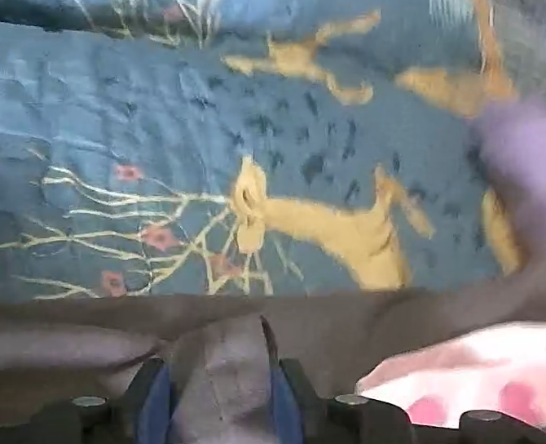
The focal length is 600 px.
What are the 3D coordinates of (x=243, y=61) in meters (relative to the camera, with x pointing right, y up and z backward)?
(-0.016, 0.091, -0.338)

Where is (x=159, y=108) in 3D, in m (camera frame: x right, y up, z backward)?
(-0.050, 0.050, -0.264)

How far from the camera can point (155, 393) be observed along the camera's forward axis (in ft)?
0.37

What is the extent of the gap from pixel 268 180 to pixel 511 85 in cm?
31.6

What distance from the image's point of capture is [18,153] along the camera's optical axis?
220mm

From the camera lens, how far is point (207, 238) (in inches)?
9.11

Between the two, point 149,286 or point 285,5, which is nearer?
point 149,286

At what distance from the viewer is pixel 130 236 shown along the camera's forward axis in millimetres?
218

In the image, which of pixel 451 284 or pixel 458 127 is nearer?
pixel 451 284

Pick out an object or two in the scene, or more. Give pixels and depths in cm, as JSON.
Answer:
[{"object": "sock", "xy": [536, 359], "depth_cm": 19.6}]

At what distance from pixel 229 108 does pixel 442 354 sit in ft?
0.52

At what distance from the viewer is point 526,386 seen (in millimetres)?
184

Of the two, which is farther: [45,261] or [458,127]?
[458,127]

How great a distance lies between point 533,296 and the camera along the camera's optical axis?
0.22m

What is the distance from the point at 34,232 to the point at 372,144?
0.18m

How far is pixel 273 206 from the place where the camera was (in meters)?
0.26

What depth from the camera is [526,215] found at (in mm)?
308

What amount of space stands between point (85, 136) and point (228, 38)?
16.5cm
